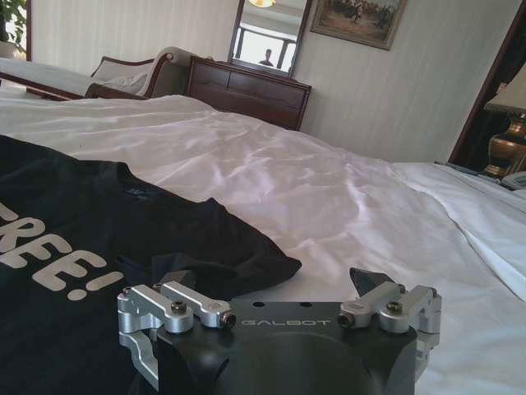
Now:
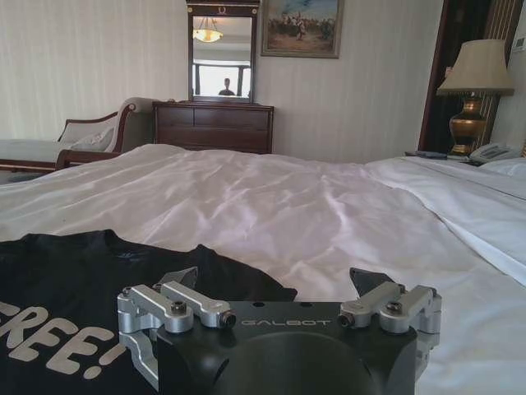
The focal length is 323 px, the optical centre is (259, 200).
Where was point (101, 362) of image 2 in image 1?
[88, 287]
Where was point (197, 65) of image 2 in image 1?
[243, 29]
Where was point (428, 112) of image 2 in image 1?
[469, 126]
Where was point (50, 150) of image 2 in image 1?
[82, 83]
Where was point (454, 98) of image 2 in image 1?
[501, 116]
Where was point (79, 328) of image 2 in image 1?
[73, 249]
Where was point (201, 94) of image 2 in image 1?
[241, 59]
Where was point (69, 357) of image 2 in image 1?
[57, 274]
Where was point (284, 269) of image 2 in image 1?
[293, 242]
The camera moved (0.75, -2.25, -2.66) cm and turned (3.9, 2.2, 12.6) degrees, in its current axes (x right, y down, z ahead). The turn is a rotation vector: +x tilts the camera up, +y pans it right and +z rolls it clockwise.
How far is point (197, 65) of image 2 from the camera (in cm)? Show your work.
In image 1: (243, 29)
Lens distortion: small
Without the rotation = (243, 29) rotated by (-3.9, -2.2, -12.6) degrees = (198, 64)
Parallax in x = 198 − 197 = 1 px, too small to triangulate
Depth ≈ 328.7 cm
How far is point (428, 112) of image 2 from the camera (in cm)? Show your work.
In image 1: (469, 126)
Lens distortion: small
Without the rotation = (469, 126) rotated by (-3.9, -2.2, -12.6) degrees = (431, 109)
Parallax in x = 431 − 428 = 3 px, too small to triangulate
Depth ≈ 317.6 cm
